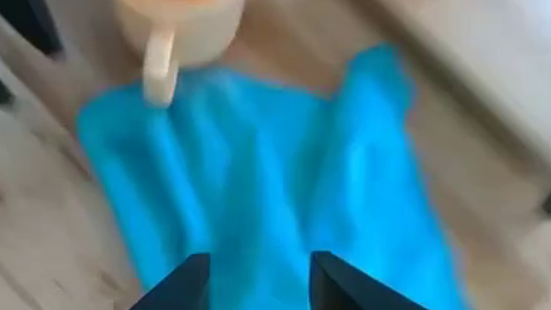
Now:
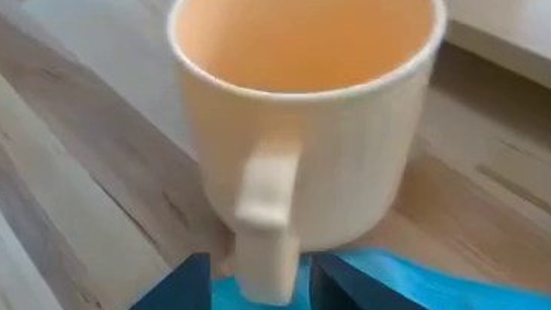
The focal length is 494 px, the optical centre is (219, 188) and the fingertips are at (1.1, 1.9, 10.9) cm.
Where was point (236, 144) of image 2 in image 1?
[142, 23]
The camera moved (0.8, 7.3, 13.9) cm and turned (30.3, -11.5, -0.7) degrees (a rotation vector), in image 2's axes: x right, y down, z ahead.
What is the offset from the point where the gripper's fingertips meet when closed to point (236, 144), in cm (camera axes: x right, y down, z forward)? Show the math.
Same point in image 1: (142, 23)
Lens distortion: small
With the camera's turn undone = (142, 23) rotated by (-30.3, 11.5, 0.7) degrees = (245, 292)
Shift in y = 292 - 144 = 148 px
Pixels from centre = 292 - 188 = 104 px
Depth = (focal length * move down - pixels from centre * move ahead) / shift = (494 * 7.3 - 104 * 13.9) / 148 = (3606.2 - 1445.6) / 148 = 2160.6 / 148 = 14.6 cm
Right of the camera = (x - centre x) * depth / focal length = (236 - 219) * 14.6 / 494 = 0.5 cm
Down from the camera = (y - centre y) * depth / focal length = (144 - 188) * 14.6 / 494 = -1.3 cm
From the fingertips = (right, down, depth) - fingertips = (0.5, -1.3, 14.6) - (1.1, 1.9, 10.9) = (-0.6, -3.2, 3.7) cm
Between the fingers? no
